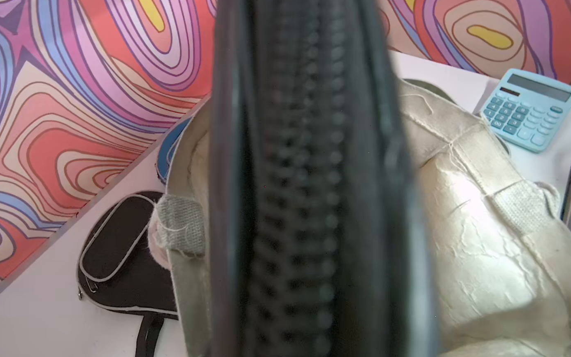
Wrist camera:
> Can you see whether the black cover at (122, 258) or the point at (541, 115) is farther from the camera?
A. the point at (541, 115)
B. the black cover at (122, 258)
A.
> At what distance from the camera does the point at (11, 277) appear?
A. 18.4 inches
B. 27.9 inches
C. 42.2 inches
A.
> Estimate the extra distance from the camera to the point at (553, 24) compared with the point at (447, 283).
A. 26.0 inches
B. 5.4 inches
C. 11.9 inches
C.
